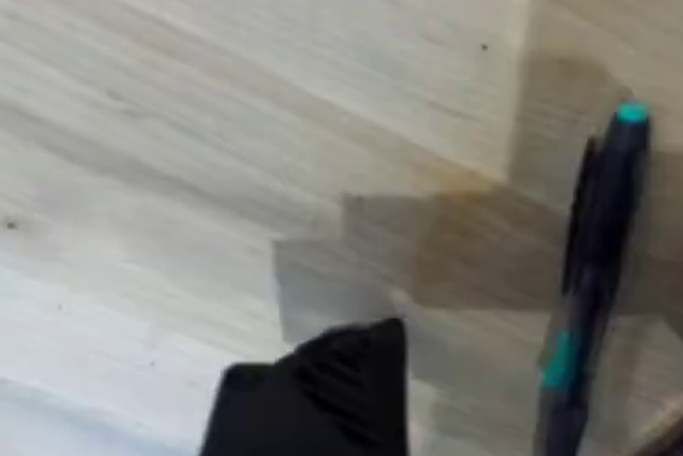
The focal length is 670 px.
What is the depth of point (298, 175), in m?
0.18
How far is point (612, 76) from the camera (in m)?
0.17
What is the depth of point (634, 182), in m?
0.17
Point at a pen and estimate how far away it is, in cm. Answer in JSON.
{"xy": [614, 159], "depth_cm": 16.8}
